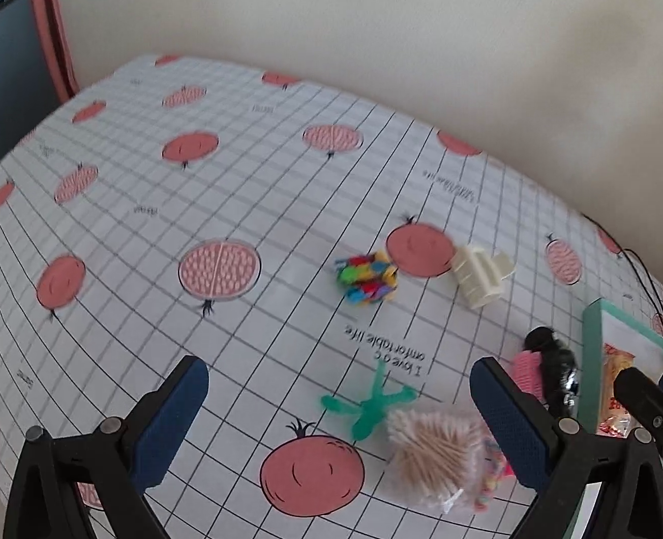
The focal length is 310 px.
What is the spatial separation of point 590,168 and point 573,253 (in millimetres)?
180

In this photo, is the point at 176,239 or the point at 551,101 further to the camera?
the point at 551,101

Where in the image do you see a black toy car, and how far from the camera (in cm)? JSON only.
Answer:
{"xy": [555, 371], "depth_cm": 19.1}

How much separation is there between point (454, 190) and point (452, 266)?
0.367ft

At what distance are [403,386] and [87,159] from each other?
1.527 ft

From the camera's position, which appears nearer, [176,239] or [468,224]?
[176,239]

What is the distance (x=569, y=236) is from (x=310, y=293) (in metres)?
0.35

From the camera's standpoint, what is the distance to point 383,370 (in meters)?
0.23

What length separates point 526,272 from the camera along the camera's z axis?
0.946 ft

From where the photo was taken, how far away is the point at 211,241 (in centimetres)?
26.6

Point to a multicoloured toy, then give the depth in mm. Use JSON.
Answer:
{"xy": [367, 277], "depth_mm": 224}

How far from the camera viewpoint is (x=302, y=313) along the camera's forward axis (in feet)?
0.79

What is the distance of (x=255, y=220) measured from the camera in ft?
0.93

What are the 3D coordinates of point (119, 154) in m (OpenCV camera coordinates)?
(-0.278, -0.150, 0.318)

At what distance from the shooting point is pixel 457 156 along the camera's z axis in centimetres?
37.3

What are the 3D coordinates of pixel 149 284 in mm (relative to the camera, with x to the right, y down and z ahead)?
(-157, 13, 237)

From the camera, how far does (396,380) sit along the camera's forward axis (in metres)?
0.22

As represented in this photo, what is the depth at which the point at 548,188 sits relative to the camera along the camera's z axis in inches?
16.79

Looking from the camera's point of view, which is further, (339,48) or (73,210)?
(339,48)
